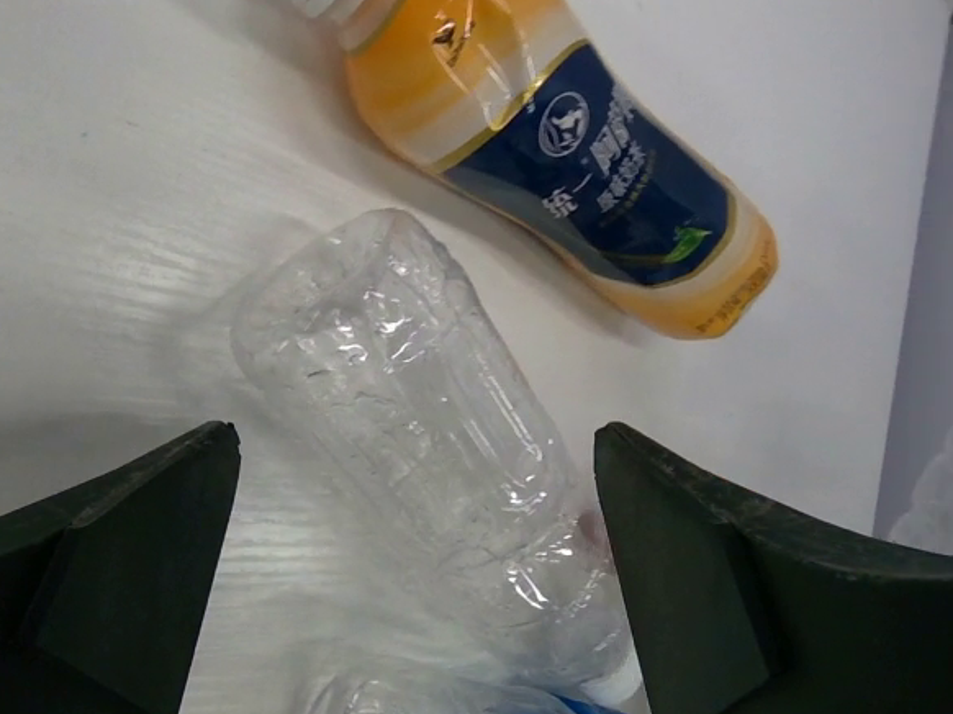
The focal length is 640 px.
Quick check: fingertips to the orange bottle seen at [552, 146], along the approach axis, how far, in m? Answer in a sentence.
Answer: Along where the gripper points, the separation between its tips and the orange bottle seen at [552, 146] is 0.074 m.
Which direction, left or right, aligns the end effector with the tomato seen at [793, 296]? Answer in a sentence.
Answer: I'd need a view that shows the tomato, and this one doesn't.
